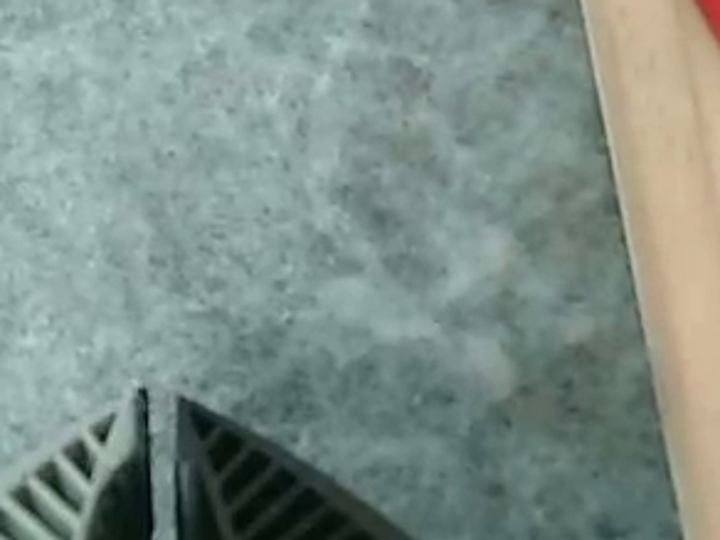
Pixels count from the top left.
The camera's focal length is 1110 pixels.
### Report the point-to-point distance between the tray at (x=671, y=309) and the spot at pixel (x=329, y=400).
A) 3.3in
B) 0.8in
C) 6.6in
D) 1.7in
D) 1.7in

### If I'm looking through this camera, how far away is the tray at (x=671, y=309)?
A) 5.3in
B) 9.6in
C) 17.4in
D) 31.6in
A) 5.3in

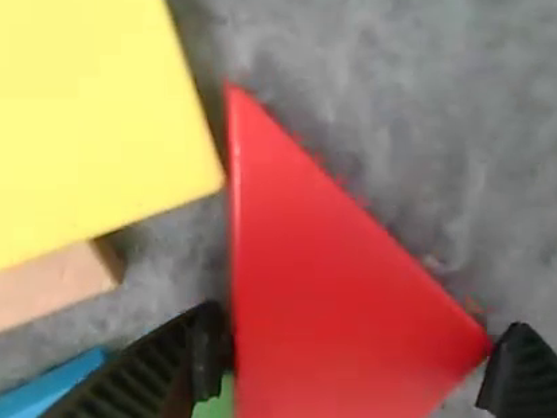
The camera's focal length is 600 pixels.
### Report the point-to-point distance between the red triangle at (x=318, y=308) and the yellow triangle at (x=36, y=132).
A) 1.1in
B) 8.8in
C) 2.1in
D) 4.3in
C) 2.1in

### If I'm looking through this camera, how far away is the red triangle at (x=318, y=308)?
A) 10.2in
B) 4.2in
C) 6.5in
B) 4.2in

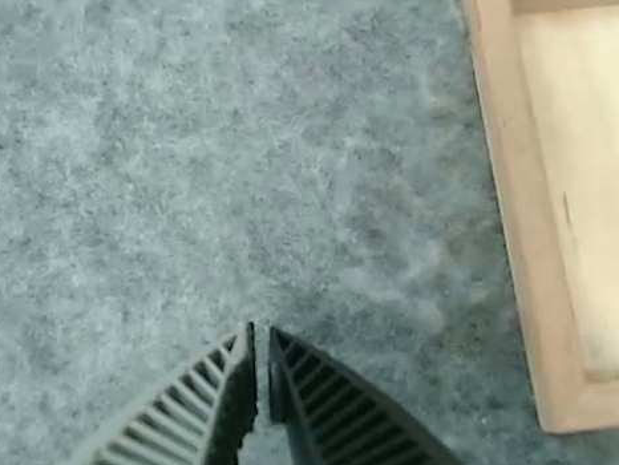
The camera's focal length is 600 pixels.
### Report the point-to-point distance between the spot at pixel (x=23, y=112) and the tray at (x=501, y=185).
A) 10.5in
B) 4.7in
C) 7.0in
B) 4.7in

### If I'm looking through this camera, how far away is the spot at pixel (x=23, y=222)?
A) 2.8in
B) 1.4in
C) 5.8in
C) 5.8in

